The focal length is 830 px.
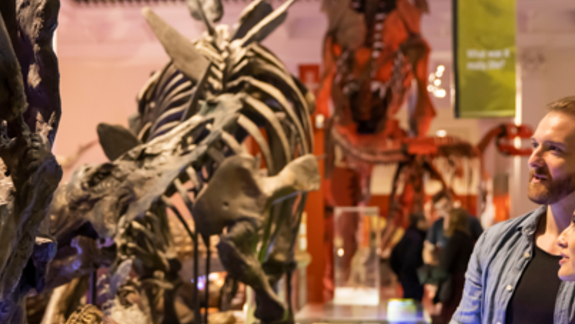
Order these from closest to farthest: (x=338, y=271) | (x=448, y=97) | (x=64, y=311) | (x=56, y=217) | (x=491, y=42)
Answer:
(x=56, y=217) < (x=64, y=311) < (x=491, y=42) < (x=338, y=271) < (x=448, y=97)

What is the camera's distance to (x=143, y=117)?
22.8 feet

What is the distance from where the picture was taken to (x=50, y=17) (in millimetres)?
2042

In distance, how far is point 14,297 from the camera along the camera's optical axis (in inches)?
77.0

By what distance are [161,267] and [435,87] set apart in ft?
34.0

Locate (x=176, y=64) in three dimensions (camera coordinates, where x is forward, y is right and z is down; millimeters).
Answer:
(6021, -807, -703)

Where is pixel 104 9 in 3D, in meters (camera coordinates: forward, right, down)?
(16.48, -3.64, -3.05)

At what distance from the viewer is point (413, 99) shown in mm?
12400

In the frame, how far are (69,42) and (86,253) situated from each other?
1405 cm

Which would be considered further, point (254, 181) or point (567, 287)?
point (254, 181)

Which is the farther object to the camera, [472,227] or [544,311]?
[472,227]

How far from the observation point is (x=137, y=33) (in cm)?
1680

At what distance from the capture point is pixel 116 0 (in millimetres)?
16359

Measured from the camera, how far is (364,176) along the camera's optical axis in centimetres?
1467

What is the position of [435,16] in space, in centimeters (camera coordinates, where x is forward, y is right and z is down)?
(1653, 281, -278)

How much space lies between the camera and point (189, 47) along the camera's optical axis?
606 centimetres

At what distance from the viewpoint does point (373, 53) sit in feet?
37.1

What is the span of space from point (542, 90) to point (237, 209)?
13063 millimetres

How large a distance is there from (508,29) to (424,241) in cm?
318

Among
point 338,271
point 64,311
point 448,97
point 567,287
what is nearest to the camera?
point 567,287

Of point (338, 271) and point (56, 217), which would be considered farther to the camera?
point (338, 271)

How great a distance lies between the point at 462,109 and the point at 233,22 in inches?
361

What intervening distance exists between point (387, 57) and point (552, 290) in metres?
9.21
